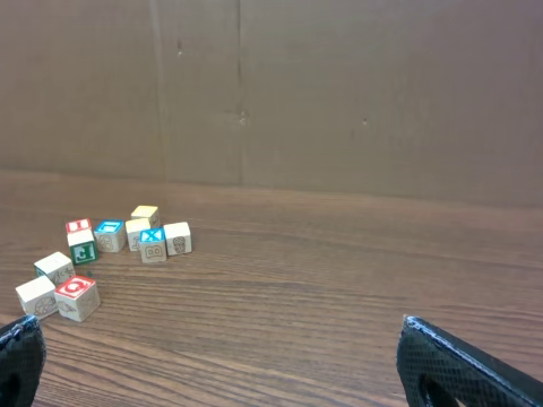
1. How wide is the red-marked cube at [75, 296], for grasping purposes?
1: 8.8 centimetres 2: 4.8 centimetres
2
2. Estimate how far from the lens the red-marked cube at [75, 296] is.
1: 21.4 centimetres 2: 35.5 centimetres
2
